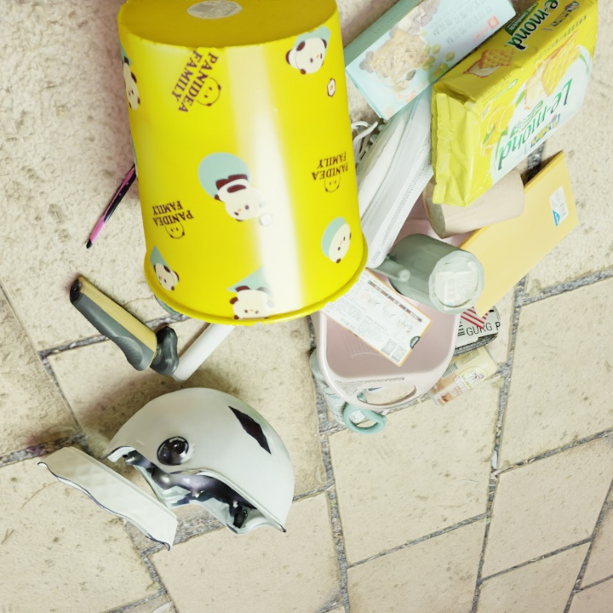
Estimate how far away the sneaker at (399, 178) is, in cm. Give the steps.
Opposite edges: (429, 87), (369, 267)
True size across the line of sight ≈ 21.7 cm
Size in pixels = √((429 - 369)² + (267 - 87)²) = 190 px
Focal length ≈ 780 px
Depth = focal length × true size / size in pixels = 780 × 21.7 / 190 = 89.1 cm
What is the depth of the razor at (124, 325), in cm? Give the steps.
Opposite edges: (69, 297), (178, 362)
True size across the line of sight ≈ 15.2 cm
Size in pixels = √((178 - 69)² + (362 - 297)²) = 127 px
Depth = focal length × true size / size in pixels = 780 × 15.2 / 127 = 93.4 cm
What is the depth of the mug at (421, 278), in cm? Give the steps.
Opposite edges: (388, 254), (480, 295)
True size across the line of sight ≈ 12.2 cm
Size in pixels = √((480 - 388)² + (295 - 254)²) = 101 px
Depth = focal length × true size / size in pixels = 780 × 12.2 / 101 = 94.2 cm
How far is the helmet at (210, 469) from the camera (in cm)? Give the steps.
Opposite edges: (114, 434), (292, 501)
True size across the line of sight ≈ 25.2 cm
Size in pixels = √((292 - 114)² + (501 - 434)²) = 190 px
Depth = focal length × true size / size in pixels = 780 × 25.2 / 190 = 103.5 cm
